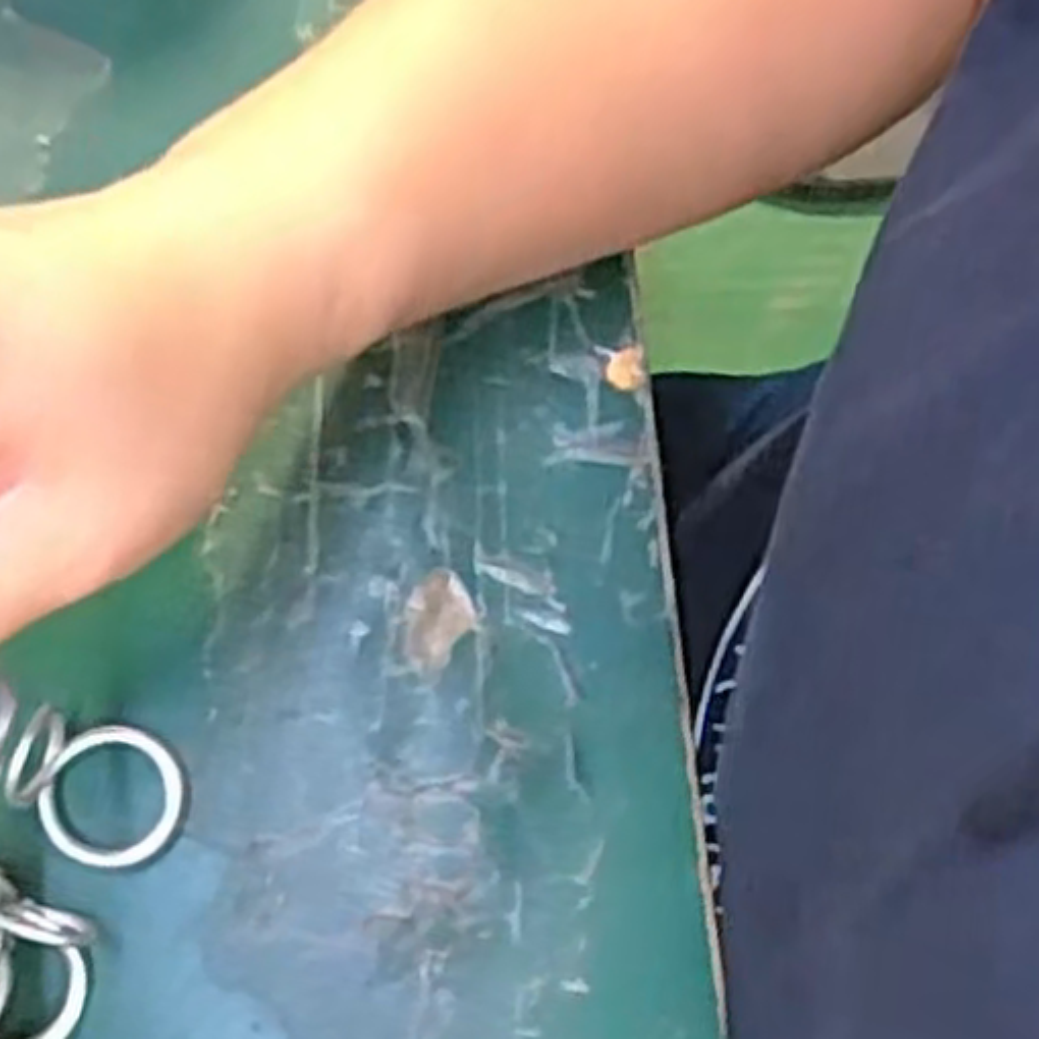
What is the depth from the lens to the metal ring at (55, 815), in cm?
28.6
